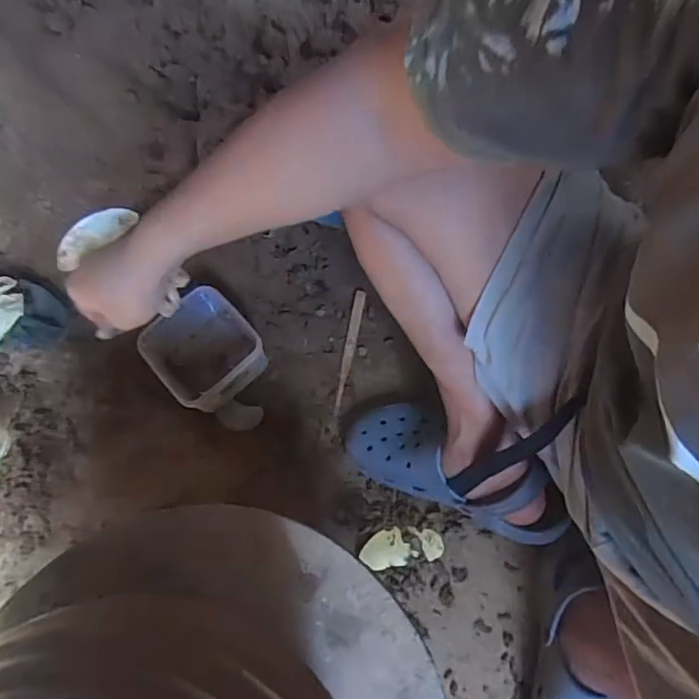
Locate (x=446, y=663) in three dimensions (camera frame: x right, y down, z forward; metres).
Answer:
(0.119, 0.384, 0.669)

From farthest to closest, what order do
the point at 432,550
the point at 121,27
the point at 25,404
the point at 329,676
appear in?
the point at 121,27
the point at 25,404
the point at 432,550
the point at 329,676

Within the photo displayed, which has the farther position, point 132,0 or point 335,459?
point 132,0

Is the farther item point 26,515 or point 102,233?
point 102,233

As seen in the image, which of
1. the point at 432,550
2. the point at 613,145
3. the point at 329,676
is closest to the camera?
the point at 613,145

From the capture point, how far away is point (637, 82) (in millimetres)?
211

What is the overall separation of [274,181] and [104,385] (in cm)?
55.4

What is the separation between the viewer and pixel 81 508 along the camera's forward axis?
0.726 meters

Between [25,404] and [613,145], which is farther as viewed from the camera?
[25,404]

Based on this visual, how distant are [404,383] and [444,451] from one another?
0.183 metres

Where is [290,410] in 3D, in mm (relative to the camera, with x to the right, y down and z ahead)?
(-84, 88, 782)

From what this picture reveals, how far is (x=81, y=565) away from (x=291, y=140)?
0.375 metres

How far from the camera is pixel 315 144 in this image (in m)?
0.376

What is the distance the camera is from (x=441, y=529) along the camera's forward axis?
0.715 meters

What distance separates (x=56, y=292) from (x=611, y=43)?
2.794 ft

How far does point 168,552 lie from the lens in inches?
18.02

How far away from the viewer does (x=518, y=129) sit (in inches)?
10.22

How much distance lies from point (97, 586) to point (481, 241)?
421mm

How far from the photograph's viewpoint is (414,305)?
0.497 meters

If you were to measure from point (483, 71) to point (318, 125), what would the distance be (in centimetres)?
14.2

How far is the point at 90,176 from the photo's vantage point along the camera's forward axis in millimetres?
921

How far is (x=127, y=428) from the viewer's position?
0.756 meters

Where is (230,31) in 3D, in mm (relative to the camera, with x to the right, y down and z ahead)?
(-173, -464, 798)
